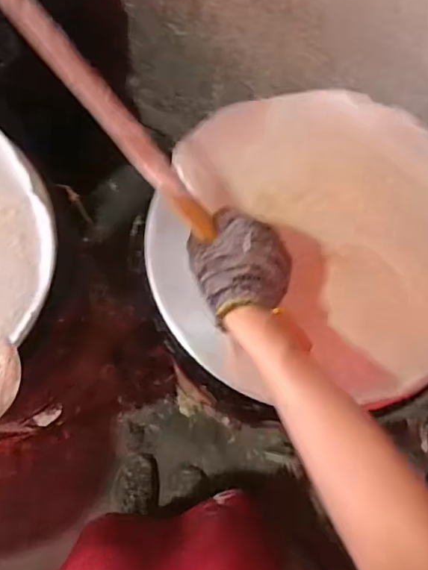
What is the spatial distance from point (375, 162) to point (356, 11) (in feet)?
1.62

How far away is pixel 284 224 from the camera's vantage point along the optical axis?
1.939 feet

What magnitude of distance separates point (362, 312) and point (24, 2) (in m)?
0.45

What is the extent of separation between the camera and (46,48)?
0.46m

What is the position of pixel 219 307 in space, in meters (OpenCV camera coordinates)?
(0.002, 0.021, 0.454)

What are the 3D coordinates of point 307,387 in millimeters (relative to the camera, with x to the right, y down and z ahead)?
(71, 82, 408)

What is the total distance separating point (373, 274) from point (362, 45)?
63.0cm

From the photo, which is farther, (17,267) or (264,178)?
(264,178)

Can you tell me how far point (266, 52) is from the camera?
1168mm

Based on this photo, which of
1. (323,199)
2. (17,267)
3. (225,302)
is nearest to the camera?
(225,302)

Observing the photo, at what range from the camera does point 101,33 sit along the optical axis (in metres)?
1.27

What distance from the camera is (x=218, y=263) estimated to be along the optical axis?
46.6 cm

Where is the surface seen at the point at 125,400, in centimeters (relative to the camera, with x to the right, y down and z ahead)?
(-23.7, 30.5, 131.0)

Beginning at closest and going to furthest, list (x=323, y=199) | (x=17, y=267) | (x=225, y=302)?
(x=225, y=302) → (x=17, y=267) → (x=323, y=199)

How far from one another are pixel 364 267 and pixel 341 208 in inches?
2.92

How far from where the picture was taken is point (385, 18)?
0.96m

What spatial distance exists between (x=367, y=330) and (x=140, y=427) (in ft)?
2.88

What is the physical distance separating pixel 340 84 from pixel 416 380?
773 mm

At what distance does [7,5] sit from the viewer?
449mm

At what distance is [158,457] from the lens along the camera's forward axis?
128.5 centimetres

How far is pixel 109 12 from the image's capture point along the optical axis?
124.6cm

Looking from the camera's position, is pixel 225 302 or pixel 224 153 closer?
pixel 225 302
